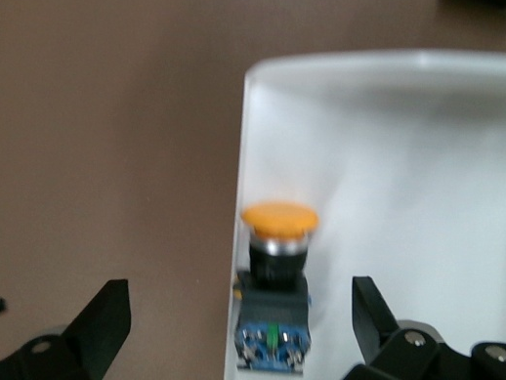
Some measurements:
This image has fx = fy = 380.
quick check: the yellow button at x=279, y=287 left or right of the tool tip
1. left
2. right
2
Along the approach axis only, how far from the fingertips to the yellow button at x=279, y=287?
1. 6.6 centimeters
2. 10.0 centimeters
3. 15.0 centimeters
1
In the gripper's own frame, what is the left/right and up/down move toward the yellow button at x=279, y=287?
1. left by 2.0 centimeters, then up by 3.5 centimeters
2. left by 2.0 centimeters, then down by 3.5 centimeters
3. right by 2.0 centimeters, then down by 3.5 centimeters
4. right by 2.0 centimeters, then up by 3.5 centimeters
3
